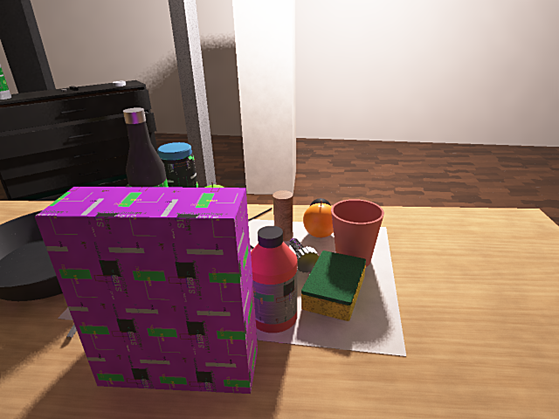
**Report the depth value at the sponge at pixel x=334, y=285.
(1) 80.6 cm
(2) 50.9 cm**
(2)

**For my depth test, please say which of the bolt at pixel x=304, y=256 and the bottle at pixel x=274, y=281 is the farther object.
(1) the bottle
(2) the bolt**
(2)

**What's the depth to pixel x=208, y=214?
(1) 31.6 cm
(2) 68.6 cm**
(1)

